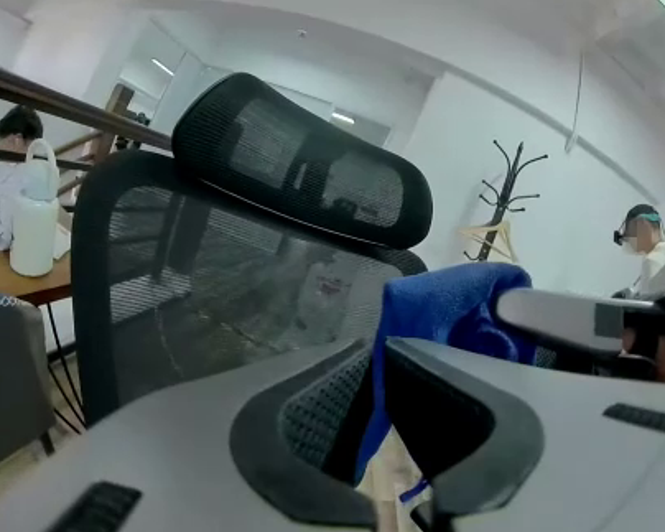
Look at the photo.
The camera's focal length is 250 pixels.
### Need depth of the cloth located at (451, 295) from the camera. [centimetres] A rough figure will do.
13 centimetres

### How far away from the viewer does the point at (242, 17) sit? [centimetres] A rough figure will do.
141 centimetres

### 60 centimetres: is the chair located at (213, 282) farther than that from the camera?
no

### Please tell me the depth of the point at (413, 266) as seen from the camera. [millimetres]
430 millimetres

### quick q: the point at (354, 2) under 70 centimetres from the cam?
no

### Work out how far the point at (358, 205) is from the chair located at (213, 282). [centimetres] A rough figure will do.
22 centimetres

